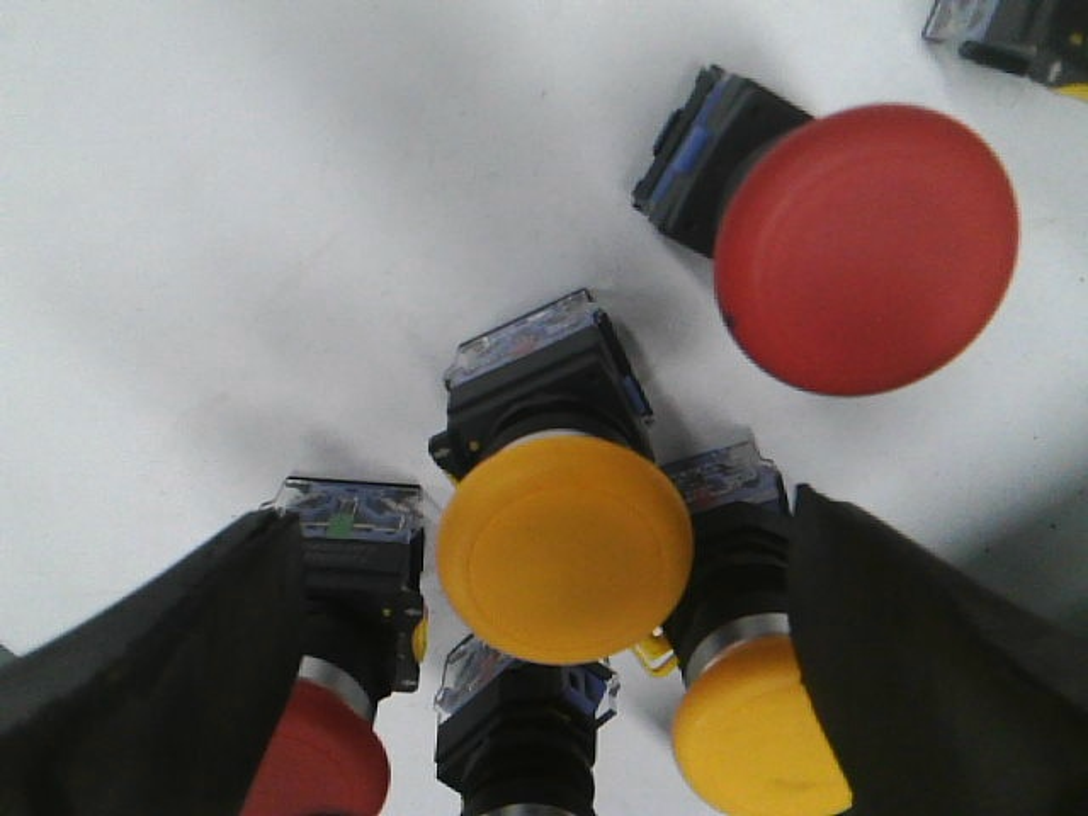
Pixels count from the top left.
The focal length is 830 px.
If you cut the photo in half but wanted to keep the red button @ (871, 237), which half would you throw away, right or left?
Left

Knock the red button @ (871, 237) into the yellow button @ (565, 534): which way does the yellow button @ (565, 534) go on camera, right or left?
Left

